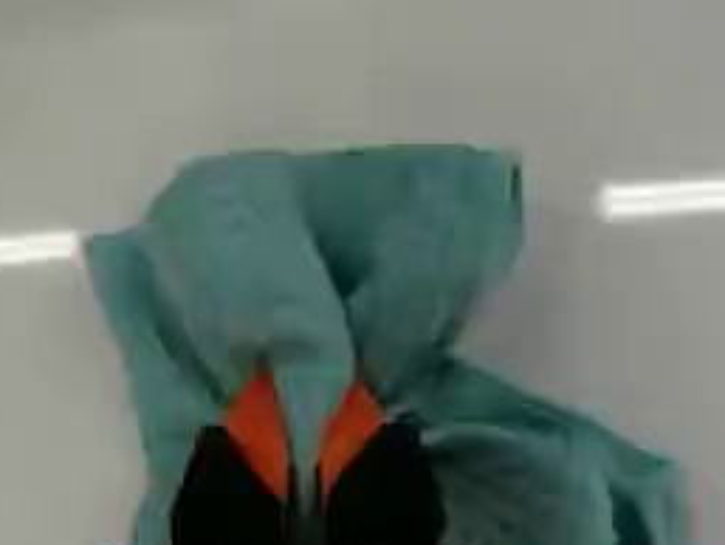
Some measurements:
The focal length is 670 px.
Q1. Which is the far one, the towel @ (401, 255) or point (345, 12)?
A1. point (345, 12)

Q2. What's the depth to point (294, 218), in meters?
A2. 0.160m

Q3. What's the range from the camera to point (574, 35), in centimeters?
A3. 25.0cm

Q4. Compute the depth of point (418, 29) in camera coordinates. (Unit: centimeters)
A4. 25.3cm

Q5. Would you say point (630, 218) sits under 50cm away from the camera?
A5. yes

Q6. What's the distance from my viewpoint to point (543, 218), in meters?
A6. 0.229m

